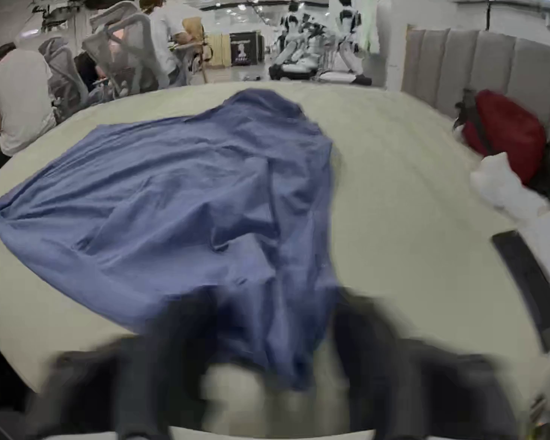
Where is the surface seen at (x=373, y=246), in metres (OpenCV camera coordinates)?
(0.089, 0.026, 0.181)

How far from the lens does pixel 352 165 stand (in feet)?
0.921

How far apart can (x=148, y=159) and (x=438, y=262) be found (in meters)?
0.396

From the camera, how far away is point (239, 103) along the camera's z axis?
1.246 ft

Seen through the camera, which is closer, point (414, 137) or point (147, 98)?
point (414, 137)

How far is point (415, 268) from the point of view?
159 millimetres

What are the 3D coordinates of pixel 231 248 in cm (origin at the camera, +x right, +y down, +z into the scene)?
(-3.2, 2.2, 15.8)

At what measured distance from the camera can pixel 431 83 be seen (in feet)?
1.816

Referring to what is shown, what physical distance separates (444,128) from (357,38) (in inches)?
102.30

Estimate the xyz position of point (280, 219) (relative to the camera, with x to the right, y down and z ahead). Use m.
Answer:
(0.005, 0.000, 0.204)

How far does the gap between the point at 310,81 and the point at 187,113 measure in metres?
3.289

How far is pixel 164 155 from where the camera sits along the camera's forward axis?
0.294m

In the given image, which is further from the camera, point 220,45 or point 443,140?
point 220,45

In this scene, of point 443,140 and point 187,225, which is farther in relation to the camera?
point 443,140

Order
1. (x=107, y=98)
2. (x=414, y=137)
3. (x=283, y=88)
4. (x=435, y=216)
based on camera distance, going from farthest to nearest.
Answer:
(x=107, y=98) → (x=283, y=88) → (x=414, y=137) → (x=435, y=216)

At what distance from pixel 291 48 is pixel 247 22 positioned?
4.133 m

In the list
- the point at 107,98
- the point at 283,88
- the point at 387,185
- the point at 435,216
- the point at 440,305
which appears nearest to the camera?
the point at 440,305

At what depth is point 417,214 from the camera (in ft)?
0.676

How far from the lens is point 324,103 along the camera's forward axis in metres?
0.526

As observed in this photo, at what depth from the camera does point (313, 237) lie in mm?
186

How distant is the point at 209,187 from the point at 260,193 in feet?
0.225

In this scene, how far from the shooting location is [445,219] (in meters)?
0.198

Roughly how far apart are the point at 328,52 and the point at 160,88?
3.025 m
